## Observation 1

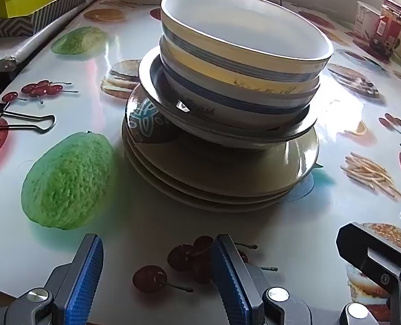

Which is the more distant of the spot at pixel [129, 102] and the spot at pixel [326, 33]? spot at pixel [326, 33]
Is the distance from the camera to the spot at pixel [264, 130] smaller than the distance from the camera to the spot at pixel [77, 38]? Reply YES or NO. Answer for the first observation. YES
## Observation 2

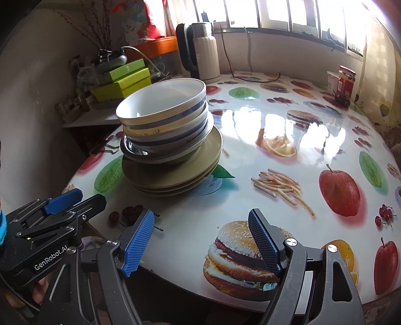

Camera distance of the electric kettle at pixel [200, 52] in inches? 16
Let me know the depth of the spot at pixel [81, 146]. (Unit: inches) 32
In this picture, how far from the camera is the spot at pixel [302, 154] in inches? 8
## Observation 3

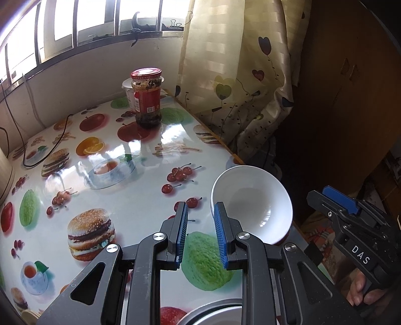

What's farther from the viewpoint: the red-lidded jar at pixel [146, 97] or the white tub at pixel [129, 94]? white tub
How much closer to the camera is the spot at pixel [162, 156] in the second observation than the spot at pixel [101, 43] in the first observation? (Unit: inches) 7
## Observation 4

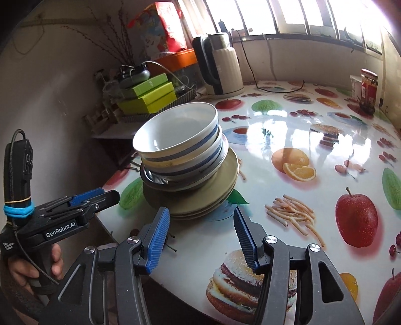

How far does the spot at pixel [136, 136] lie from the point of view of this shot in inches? 7
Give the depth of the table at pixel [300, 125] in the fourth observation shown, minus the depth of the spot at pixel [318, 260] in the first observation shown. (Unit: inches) 4
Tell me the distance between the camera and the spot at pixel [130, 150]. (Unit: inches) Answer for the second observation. 7
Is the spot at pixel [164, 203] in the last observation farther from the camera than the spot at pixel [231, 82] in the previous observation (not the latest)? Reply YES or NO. NO
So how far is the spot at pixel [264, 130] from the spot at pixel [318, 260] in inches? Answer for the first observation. 4
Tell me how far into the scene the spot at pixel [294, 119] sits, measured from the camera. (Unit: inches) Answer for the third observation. 29
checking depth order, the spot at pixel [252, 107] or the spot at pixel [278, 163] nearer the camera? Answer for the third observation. spot at pixel [252, 107]
